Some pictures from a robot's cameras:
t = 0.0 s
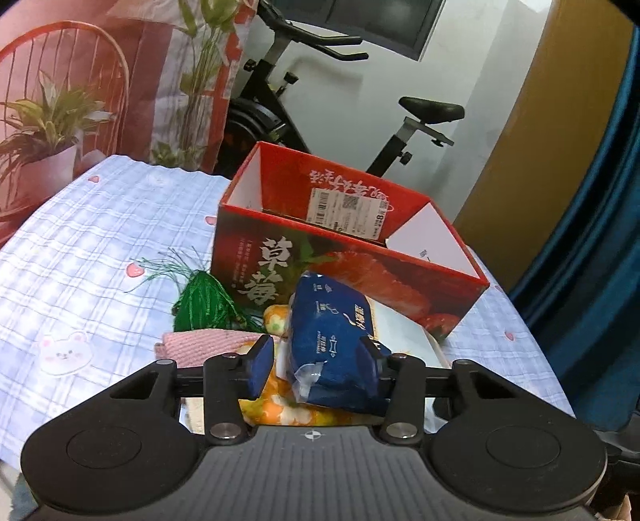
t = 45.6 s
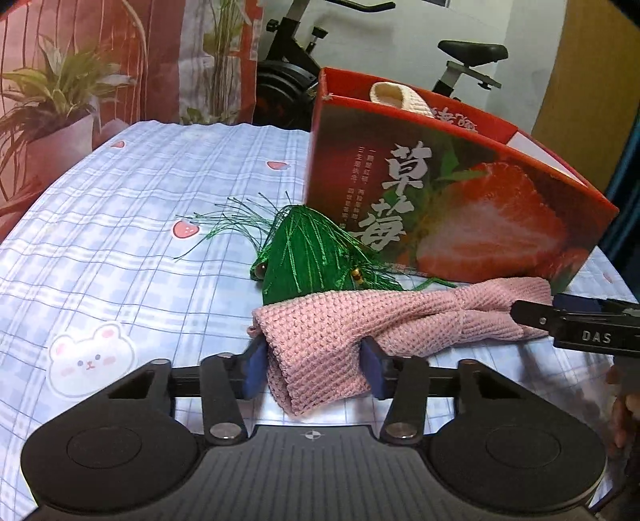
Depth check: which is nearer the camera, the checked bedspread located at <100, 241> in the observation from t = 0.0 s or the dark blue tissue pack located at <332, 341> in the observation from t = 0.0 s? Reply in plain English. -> Weighing the checked bedspread located at <100, 241> in the observation from t = 0.0 s against the dark blue tissue pack located at <332, 341> in the observation from t = 0.0 s for camera distance, the nearer is the dark blue tissue pack.
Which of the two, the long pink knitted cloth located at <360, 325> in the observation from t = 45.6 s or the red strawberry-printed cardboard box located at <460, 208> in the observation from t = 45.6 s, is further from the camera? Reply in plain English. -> For the long pink knitted cloth located at <360, 325> in the observation from t = 45.6 s versus the red strawberry-printed cardboard box located at <460, 208> in the observation from t = 45.6 s, the deeper object is the red strawberry-printed cardboard box.
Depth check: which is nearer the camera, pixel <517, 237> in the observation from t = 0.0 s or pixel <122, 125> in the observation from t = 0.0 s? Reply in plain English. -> Of pixel <517, 237> in the observation from t = 0.0 s and pixel <122, 125> in the observation from t = 0.0 s, the shallower in depth is pixel <122, 125> in the observation from t = 0.0 s.
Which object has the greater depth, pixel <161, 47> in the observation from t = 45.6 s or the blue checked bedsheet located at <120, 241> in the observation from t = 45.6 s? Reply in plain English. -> Comparing the blue checked bedsheet located at <120, 241> in the observation from t = 45.6 s and pixel <161, 47> in the observation from t = 45.6 s, the more distant object is pixel <161, 47> in the observation from t = 45.6 s.
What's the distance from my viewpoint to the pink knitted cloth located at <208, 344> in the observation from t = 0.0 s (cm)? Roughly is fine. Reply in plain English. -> From the lens, the pink knitted cloth located at <208, 344> in the observation from t = 0.0 s is about 24 cm away.
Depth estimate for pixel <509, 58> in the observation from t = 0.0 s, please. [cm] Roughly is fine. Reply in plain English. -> The camera sees pixel <509, 58> in the observation from t = 0.0 s at a depth of 71 cm.
